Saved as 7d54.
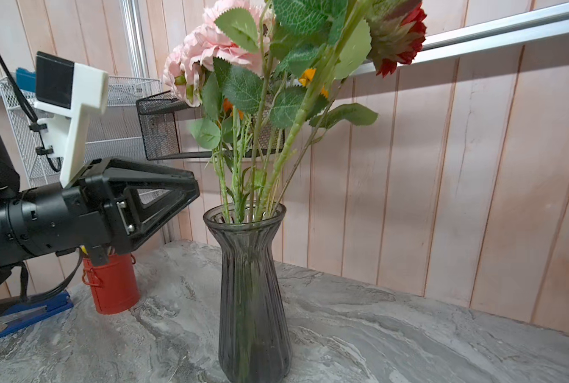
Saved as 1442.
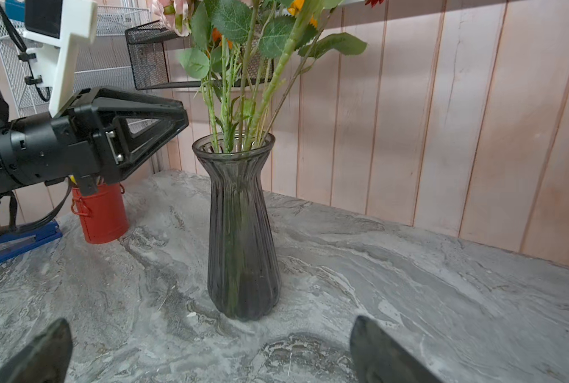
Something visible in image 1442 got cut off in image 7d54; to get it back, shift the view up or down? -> down
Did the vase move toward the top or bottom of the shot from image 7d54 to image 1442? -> top
